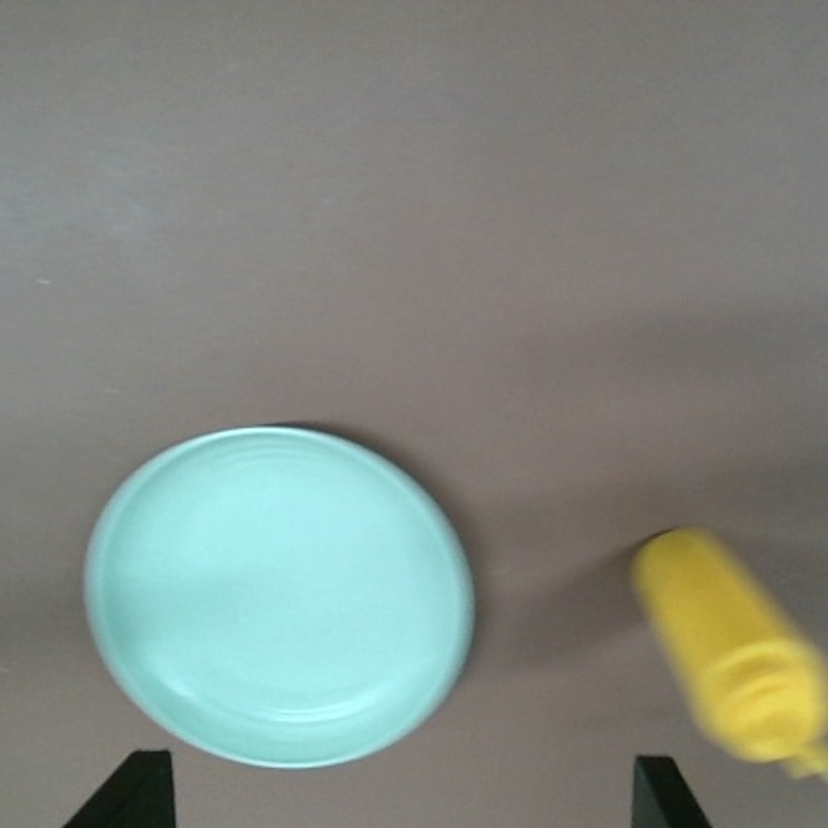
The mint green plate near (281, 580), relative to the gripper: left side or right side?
Pretty sure it's left.

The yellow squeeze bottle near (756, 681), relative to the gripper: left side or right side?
Pretty sure it's right.

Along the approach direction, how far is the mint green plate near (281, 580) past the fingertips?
Still 268 millimetres.

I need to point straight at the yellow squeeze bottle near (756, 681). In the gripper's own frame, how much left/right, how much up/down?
Shift 122 millimetres to the right and 27 millimetres down.

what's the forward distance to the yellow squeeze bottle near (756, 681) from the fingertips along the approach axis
Around 124 millimetres to go.

